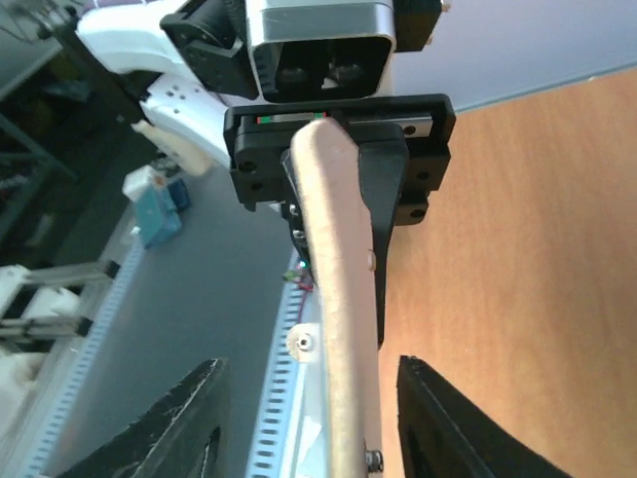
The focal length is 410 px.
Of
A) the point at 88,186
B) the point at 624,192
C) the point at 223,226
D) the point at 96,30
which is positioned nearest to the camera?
the point at 96,30

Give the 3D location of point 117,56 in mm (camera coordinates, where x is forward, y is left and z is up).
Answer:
(380, 193, 175)

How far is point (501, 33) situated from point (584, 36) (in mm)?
112

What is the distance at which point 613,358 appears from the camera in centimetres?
34.6

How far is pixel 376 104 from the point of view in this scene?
177 millimetres

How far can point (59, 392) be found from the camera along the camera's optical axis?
2.050 feet

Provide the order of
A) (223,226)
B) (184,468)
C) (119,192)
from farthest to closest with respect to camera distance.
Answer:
1. (119,192)
2. (223,226)
3. (184,468)

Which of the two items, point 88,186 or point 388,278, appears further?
point 88,186

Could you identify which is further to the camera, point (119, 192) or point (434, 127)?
point (119, 192)

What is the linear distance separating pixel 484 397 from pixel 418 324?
0.098 meters

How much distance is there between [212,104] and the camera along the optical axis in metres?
0.446

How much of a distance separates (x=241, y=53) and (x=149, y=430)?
0.780 ft

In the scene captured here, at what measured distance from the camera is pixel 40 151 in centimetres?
302.0

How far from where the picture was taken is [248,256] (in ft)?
2.027

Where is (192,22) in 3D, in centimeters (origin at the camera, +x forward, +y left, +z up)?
(25.7, 8.1, 14.0)

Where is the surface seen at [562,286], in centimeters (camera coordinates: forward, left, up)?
(39.7, -24.0, -4.6)

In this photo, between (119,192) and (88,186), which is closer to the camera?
(119,192)

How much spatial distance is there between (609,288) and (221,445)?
1.347ft

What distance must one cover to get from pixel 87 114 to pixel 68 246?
173.1 cm

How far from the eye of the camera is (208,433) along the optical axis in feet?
0.268

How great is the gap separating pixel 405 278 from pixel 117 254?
58.0 cm

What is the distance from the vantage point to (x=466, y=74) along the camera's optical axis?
2.127ft

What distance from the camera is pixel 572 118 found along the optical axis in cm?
51.0
